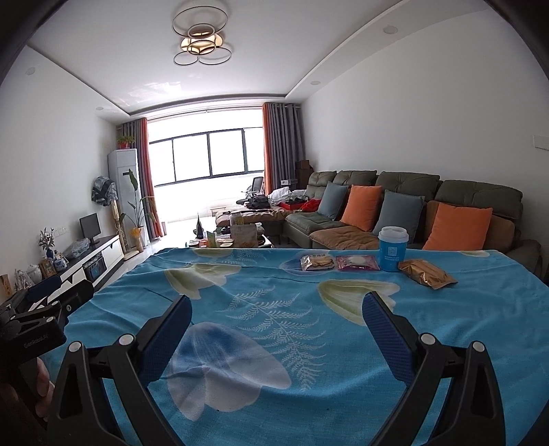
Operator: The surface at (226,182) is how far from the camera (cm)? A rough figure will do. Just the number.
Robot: 438
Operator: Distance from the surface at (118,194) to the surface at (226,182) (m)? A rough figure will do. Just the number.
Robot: 2.31
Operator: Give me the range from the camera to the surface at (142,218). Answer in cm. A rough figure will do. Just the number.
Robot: 314
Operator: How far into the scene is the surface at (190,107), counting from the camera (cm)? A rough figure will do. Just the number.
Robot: 303
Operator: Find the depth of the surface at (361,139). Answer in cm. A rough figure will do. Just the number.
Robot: 216
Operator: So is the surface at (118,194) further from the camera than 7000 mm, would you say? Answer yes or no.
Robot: no
